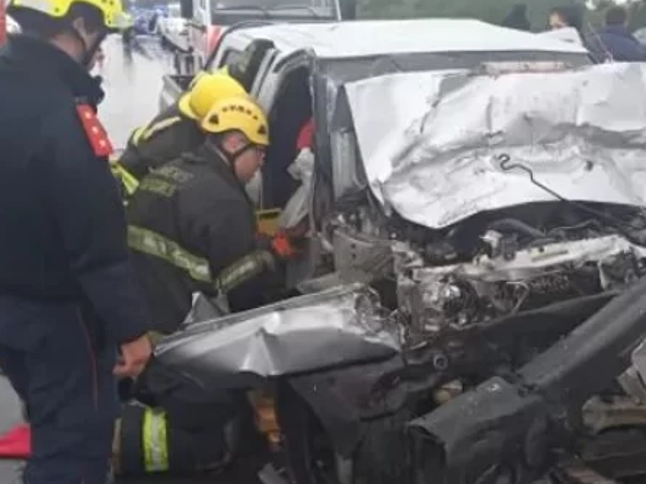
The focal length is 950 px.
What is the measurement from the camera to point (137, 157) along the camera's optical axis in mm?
4920

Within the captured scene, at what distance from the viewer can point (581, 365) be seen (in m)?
3.02

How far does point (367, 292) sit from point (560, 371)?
80 cm

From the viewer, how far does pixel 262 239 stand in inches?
188

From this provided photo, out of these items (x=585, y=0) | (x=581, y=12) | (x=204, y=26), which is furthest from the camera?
(x=585, y=0)

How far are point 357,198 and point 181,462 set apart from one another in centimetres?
135

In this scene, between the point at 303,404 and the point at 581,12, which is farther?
the point at 581,12

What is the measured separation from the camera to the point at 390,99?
13.6ft

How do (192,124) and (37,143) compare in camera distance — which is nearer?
(37,143)

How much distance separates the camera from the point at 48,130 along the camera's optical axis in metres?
2.81

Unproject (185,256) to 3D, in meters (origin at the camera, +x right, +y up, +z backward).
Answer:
(-0.56, -0.06, -3.99)

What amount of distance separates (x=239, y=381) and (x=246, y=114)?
4.59 ft

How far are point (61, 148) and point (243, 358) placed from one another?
3.16ft

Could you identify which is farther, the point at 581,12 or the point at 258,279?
the point at 581,12

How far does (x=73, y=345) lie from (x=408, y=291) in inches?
45.1

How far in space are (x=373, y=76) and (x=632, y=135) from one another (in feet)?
4.03

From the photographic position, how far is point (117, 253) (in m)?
2.88

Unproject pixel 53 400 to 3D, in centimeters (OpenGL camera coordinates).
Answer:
(-85, -50, -310)

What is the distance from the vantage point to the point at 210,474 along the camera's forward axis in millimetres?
4171

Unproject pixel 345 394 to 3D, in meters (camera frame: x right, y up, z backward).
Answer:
(0.08, -0.51, -3.23)

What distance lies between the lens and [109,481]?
4121 millimetres

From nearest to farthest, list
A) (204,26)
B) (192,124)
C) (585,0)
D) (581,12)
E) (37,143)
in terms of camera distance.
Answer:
(37,143)
(192,124)
(581,12)
(204,26)
(585,0)

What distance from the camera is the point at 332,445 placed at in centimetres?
335
